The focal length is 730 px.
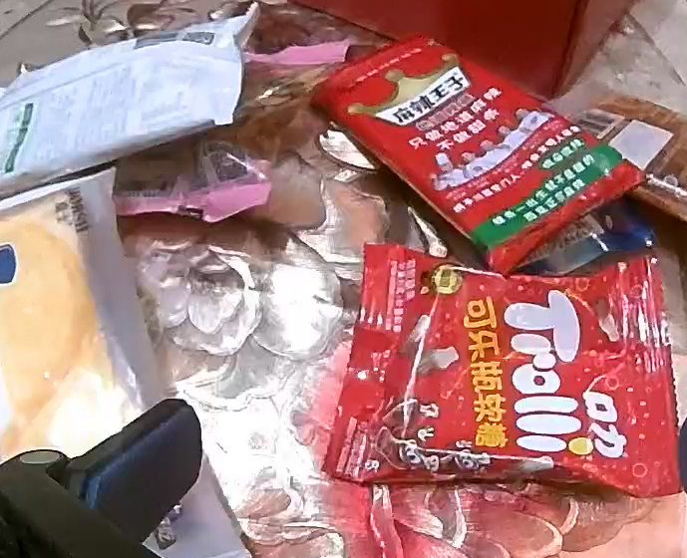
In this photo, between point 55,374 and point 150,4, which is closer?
point 55,374

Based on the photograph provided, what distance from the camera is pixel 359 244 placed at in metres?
0.26

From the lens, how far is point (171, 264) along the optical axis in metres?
0.26

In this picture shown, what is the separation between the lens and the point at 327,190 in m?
0.28

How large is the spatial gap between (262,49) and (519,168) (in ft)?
0.49

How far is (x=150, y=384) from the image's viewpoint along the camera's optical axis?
0.21m

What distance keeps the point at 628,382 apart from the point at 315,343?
0.10 m

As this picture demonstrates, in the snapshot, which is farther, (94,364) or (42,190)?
(42,190)

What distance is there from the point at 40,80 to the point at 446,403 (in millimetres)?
204

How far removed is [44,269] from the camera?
0.22 metres

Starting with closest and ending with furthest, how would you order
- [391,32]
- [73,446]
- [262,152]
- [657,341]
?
[73,446]
[657,341]
[262,152]
[391,32]

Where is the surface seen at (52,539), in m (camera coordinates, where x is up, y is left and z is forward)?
(-0.028, 0.032, 0.073)

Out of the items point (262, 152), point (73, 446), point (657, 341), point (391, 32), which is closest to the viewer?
point (73, 446)

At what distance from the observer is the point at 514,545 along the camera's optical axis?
7.88 inches

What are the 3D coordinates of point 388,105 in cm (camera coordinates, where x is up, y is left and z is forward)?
(6.7, -1.7, 28.4)

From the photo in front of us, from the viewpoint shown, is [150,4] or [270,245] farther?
[150,4]

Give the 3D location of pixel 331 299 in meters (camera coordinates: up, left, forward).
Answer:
(-0.007, 0.004, 0.250)

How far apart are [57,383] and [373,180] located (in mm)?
140

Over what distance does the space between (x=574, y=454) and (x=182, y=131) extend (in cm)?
15.7

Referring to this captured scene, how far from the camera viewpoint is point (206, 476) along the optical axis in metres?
0.21

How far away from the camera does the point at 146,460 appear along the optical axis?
0.357ft

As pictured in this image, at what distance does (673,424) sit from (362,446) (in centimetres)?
9.3

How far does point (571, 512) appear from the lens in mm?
205
